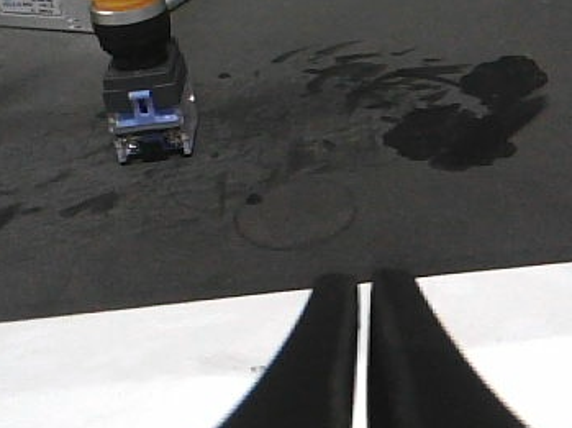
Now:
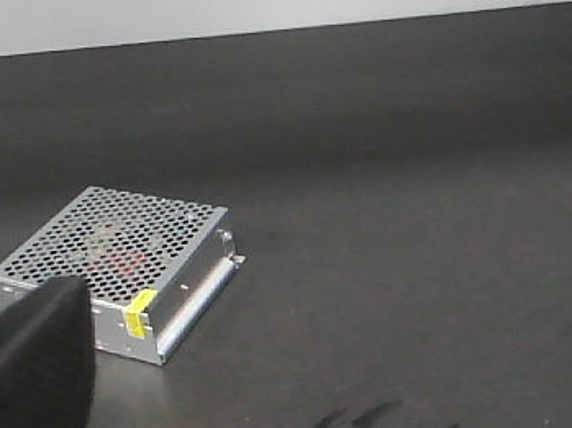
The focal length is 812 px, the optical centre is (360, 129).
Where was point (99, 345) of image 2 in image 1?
[71, 25]
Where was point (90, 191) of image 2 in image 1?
out of view
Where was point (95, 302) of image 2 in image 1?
out of view
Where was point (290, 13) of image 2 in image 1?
out of view
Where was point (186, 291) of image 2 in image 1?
out of view
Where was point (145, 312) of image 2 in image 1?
out of view
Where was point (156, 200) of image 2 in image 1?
out of view
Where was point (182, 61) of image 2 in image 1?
out of view
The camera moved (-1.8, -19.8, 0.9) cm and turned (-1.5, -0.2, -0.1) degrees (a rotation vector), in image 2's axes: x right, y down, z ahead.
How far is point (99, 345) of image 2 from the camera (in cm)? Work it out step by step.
In image 1: (71, 25)
Lens distortion: small
Without the rotation = (71, 25) rotated by (1.5, 0.2, 0.1) degrees = (73, 3)
Disparity in y = 3 − 345 = -342 px
Pixels from centre = 3 − 129 = -126 px
Depth = (focal length × move down − pixels from centre × move ahead) ÷ disparity = (812 × (-19.8) − (-126) × 0.9) ÷ (-342) = (-16077.6 − (-113.4)) ÷ (-342) = -15964.2 ÷ (-342) = 46.7 cm
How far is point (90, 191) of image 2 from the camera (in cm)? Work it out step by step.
In image 1: out of view, so can't triangulate
Depth by eye ≈ 55.2 cm
